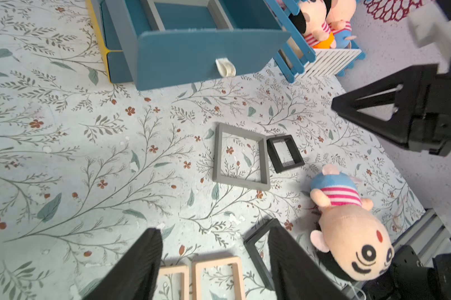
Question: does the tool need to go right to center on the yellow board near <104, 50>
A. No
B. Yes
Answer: A. No

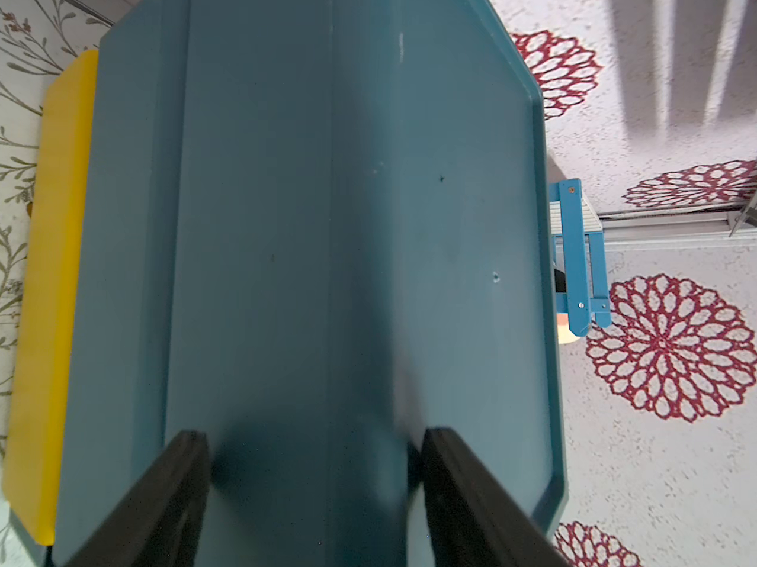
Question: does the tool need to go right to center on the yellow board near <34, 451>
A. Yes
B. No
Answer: B. No

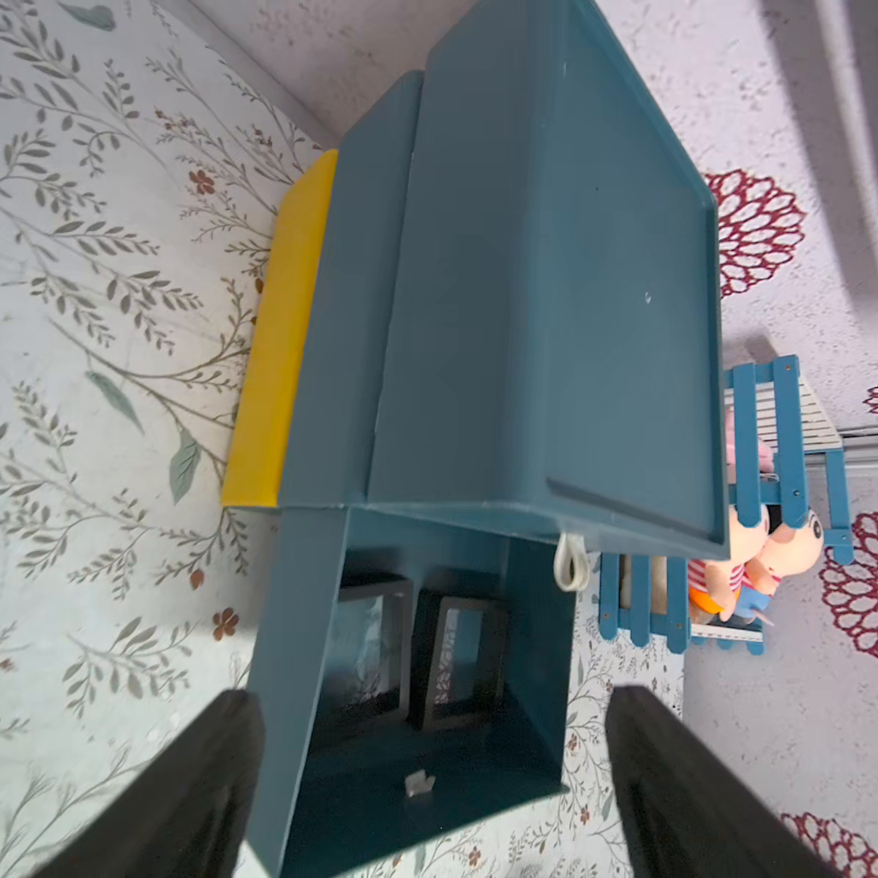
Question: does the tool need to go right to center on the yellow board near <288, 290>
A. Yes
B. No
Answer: B. No

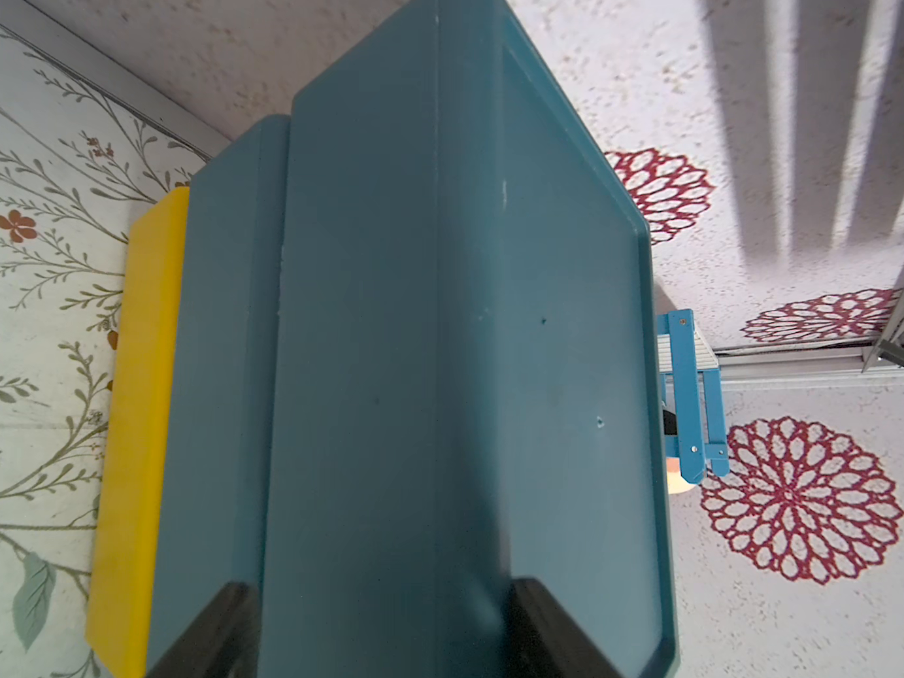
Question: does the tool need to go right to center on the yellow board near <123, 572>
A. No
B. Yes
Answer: A. No

